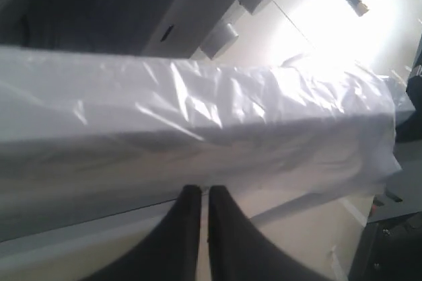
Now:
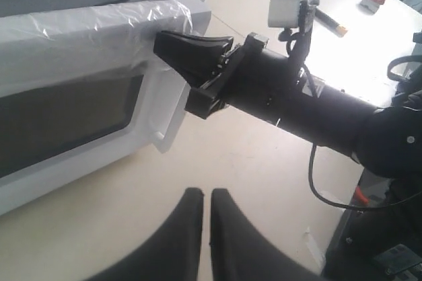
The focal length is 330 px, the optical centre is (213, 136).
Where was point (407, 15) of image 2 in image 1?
[415, 3]
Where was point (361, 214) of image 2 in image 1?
[387, 235]
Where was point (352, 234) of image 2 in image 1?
[380, 260]
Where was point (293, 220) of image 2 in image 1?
[319, 236]
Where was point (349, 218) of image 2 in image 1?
[375, 238]
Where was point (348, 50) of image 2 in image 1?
[367, 34]
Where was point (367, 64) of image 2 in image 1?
[383, 53]
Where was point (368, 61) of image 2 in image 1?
[384, 50]
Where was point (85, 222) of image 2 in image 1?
[87, 232]
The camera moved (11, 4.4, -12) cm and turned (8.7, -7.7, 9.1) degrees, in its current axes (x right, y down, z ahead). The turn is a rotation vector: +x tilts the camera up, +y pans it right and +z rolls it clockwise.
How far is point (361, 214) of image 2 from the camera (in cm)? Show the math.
In image 1: (387, 235)
Lens distortion: small
Corrected for the turn = (387, 235) rotated by (-8.7, 7.7, -9.1) degrees = (481, 267)
Parallax in x = 481 − 361 = 120 px
Pixels from centre = 481 − 213 = 268 px
Depth = (focal length × move right − pixels from centre × move ahead) ÷ parallax = (330 × 11 − 268 × (-12)) ÷ 120 = (3630 − (-3216)) ÷ 120 = 6846 ÷ 120 = 57.0 cm
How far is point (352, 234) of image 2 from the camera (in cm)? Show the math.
In image 1: (380, 260)
Lens distortion: small
Corrected for the turn = (380, 260) rotated by (-8.7, 7.7, -9.1) degrees = (480, 298)
Parallax in x = 480 − 352 = 128 px
Pixels from centre = 480 − 213 = 267 px
Depth = (focal length × move right − pixels from centre × move ahead) ÷ parallax = (330 × 11 − 267 × (-12)) ÷ 128 = (3630 − (-3204)) ÷ 128 = 6834 ÷ 128 = 53.4 cm
